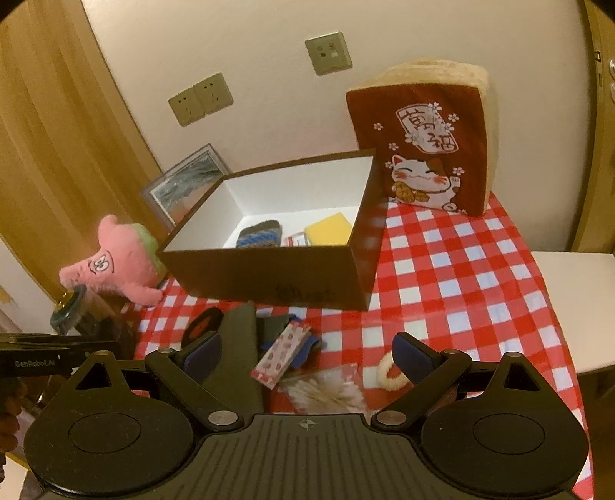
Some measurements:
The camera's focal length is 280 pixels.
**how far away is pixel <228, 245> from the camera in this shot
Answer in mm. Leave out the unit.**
604

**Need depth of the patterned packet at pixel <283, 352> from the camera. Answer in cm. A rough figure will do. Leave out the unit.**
32

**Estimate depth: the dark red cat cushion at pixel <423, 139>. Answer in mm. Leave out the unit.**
392

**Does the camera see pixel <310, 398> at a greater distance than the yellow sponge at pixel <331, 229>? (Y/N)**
N

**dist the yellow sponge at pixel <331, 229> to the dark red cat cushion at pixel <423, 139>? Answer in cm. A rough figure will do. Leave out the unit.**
21

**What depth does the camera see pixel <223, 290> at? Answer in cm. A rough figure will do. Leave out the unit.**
46

